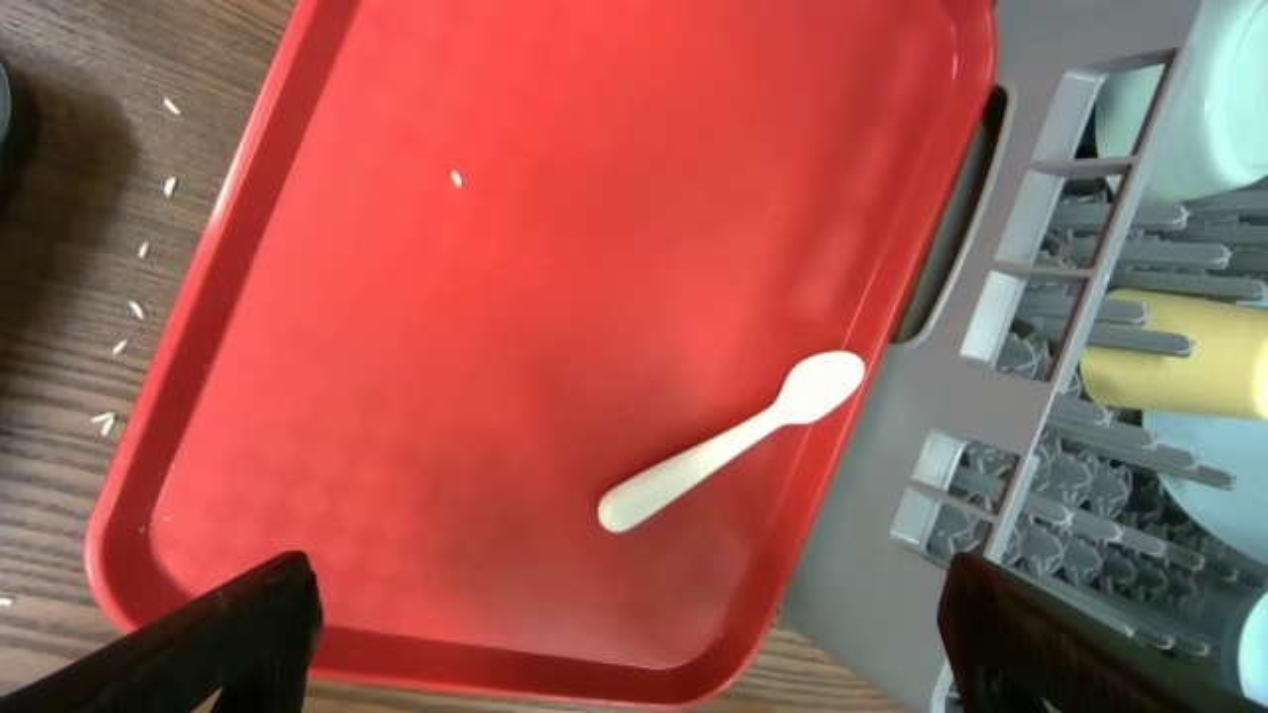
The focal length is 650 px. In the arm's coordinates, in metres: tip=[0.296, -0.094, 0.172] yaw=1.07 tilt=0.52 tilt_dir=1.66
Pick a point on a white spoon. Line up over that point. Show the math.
White spoon: pixel (821, 383)
Where the gripper would land: (437, 370)
Offset right in the picture ≈ 0.189 m
Offset up in the picture ≈ -0.020 m
Picture right, in the arm's axes = (cos(yaw), sin(yaw)) = (cos(1.07), sin(1.07)) = (0.480, 0.877)
Picture up, in the arm's axes = (-sin(yaw), cos(yaw)) = (-0.877, 0.480)
Move = offset right * picture right + offset up * picture up = 0.189 * (0.480, 0.877) + (-0.020) * (-0.877, 0.480) = (0.108, 0.156) m
New position = tip + move = (0.296, -0.094) + (0.108, 0.156) = (0.404, 0.062) m
Distance to move = sqrt(0.108^2 + 0.156^2) = 0.190 m
Lined up to begin with (within 0.02 m)? 0.190 >= 0.02, so no
